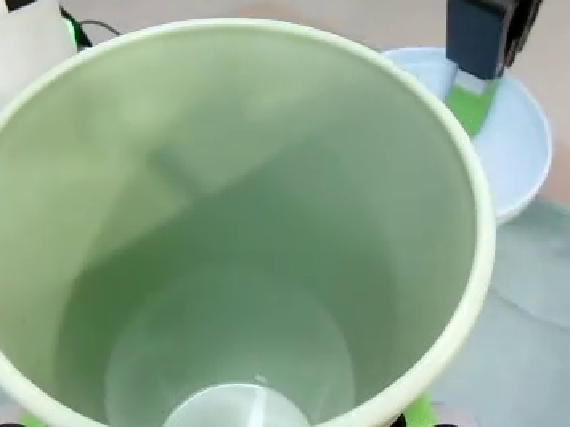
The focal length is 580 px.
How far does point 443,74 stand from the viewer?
308 mm

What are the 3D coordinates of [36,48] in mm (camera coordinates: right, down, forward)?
(-261, -174, 559)

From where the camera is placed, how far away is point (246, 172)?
0.13 m

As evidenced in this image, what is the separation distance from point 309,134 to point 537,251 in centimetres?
35.8

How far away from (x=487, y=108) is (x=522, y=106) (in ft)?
0.07

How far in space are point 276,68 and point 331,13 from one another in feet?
7.35

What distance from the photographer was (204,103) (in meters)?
0.12

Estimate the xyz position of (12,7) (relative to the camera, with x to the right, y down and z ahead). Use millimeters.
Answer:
(-265, -202, 502)

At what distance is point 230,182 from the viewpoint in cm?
13.5

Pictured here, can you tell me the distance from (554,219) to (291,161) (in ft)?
1.20

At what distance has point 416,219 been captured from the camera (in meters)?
0.11

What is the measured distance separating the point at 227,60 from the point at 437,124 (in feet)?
0.15

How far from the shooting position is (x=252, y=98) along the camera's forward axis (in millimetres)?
121

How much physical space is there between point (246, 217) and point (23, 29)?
0.50 m

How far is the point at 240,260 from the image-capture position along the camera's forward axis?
0.501ft

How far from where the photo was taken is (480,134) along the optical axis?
0.31 meters

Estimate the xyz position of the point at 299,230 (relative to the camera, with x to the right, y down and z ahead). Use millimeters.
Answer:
(4, 4, 142)

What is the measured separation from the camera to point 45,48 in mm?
572
